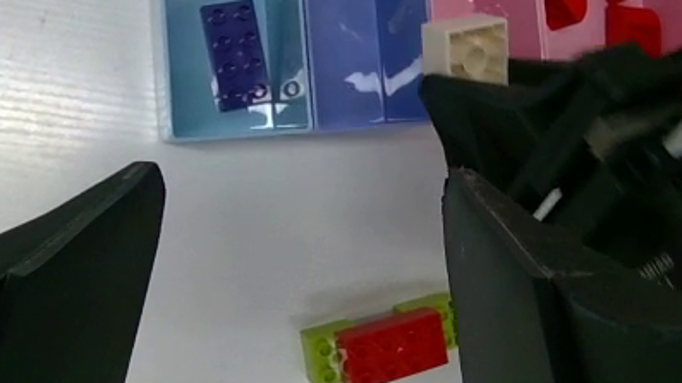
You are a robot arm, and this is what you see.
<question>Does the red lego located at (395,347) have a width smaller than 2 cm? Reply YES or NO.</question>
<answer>NO</answer>
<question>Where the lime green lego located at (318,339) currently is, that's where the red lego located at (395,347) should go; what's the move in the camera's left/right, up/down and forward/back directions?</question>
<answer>left: 5 cm / up: 0 cm / forward: 1 cm</answer>
